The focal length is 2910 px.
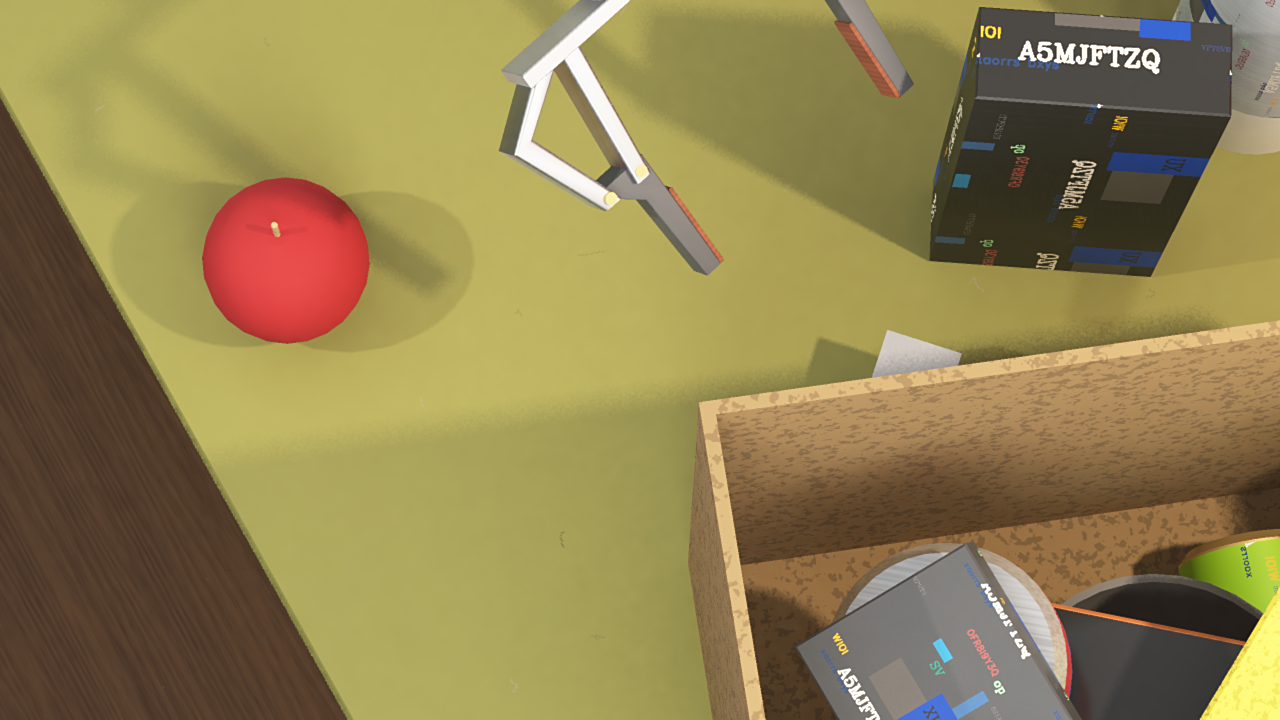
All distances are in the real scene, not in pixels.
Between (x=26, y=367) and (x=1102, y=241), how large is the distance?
100.3 cm

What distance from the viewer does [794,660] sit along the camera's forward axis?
1.15m

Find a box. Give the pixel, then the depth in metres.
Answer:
[1077, 139], 1.071 metres

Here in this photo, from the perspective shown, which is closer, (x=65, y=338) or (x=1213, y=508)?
(x=1213, y=508)

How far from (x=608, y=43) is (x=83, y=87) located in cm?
22.3

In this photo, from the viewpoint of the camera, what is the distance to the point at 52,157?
1.22m

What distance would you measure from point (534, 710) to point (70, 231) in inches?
37.30

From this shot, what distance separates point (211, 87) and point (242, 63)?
0.02 metres

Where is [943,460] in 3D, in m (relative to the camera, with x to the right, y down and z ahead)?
(0.110, 0.036, 1.055)

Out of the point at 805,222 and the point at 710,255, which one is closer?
the point at 710,255

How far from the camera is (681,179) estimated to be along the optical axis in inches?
47.94

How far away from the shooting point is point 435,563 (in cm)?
116.7

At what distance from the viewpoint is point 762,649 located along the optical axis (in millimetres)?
1153

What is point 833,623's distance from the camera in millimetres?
991

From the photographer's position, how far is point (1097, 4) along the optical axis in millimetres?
1242

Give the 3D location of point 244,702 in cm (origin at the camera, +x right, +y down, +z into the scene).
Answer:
(-25.8, 22.3, 190.0)

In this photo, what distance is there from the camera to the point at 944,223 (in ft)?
3.82

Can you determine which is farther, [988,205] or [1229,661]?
[988,205]
